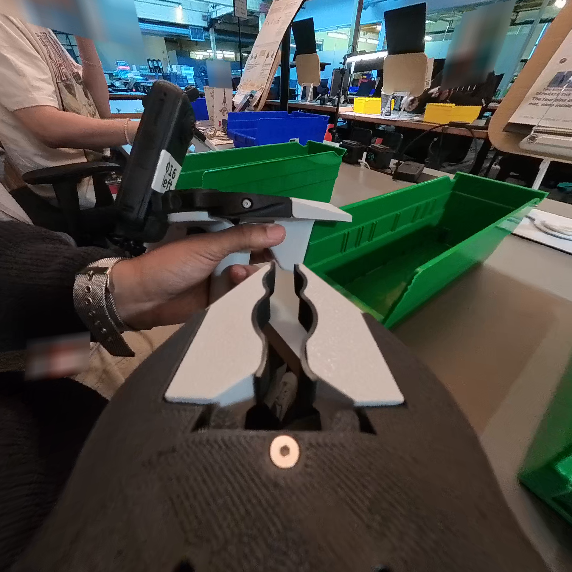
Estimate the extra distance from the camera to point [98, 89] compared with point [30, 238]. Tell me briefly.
About 25.3 in.
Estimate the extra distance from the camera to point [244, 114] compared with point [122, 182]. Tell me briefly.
About 26.1 in.
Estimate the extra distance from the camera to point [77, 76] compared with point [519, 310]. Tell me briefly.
About 19.2 in.
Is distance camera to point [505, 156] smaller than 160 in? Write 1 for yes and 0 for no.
1
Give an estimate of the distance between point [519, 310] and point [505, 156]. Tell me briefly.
About 85.0 in, straight-line.
